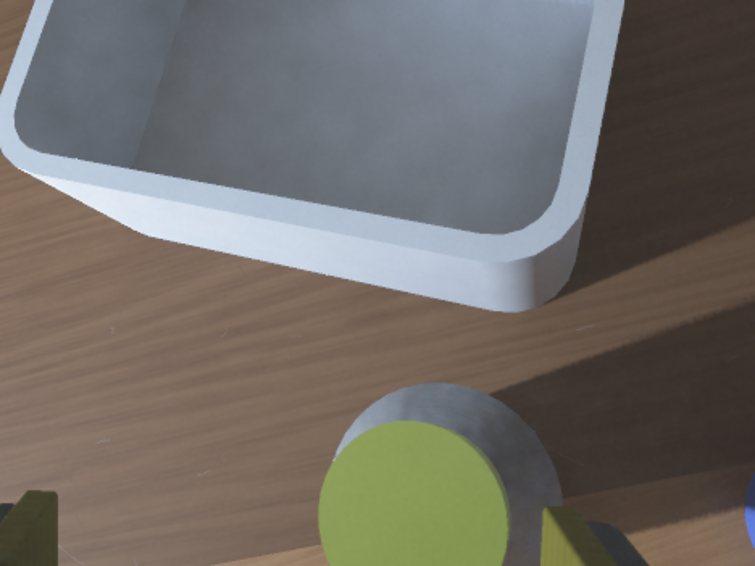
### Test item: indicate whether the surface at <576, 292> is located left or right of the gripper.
Right.

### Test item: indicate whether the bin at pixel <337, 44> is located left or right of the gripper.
Right.

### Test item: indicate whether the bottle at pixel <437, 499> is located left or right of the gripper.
Right.

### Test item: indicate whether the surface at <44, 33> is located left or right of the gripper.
Left.

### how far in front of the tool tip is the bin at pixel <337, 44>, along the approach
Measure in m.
0.197 meters.

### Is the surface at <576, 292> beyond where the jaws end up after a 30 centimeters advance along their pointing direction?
No.

